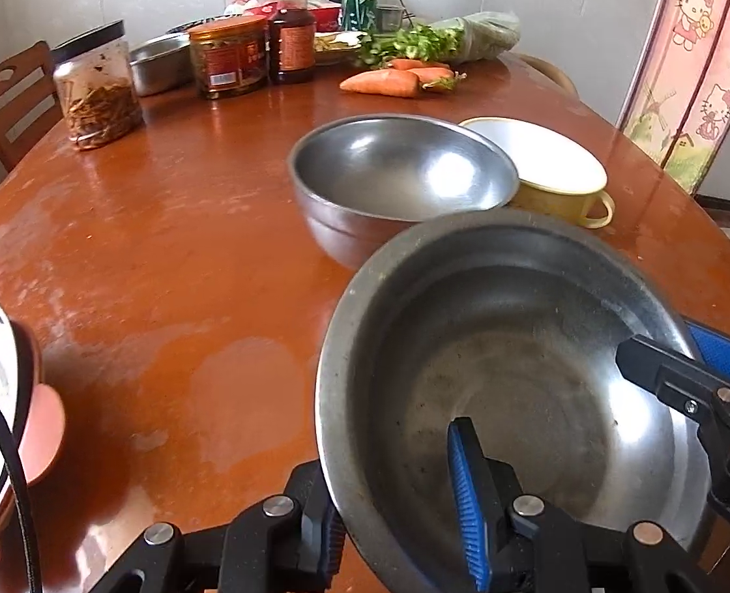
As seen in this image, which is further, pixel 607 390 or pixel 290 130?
pixel 290 130

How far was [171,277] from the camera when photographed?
22.2 cm

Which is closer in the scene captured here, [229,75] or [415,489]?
[415,489]

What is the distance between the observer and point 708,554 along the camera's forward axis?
106 mm

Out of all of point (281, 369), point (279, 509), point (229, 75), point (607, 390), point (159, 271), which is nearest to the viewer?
point (279, 509)

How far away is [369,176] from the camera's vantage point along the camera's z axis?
22.6cm

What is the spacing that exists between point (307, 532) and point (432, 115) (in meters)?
0.410

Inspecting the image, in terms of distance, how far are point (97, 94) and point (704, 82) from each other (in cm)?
223.3

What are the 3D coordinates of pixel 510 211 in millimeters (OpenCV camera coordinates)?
(55, -33, 143)

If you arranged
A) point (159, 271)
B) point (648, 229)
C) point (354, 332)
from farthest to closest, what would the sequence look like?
1. point (648, 229)
2. point (159, 271)
3. point (354, 332)

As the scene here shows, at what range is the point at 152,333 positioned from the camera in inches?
7.63

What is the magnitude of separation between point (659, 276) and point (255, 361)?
0.912 ft

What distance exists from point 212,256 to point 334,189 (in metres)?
0.086

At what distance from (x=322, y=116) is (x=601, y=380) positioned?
35.2 cm

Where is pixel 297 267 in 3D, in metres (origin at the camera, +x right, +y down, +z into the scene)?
(-0.039, -0.017, 0.228)

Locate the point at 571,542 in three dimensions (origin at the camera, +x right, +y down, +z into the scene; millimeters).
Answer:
(38, 46, 58)

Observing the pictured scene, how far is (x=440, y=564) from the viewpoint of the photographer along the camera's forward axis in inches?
3.78

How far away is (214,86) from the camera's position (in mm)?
418

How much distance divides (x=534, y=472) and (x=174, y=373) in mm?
165

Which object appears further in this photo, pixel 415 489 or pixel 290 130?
pixel 290 130

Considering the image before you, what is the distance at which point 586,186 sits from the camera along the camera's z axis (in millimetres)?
237

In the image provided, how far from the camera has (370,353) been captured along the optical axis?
0.107 meters

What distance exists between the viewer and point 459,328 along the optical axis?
14.7 centimetres
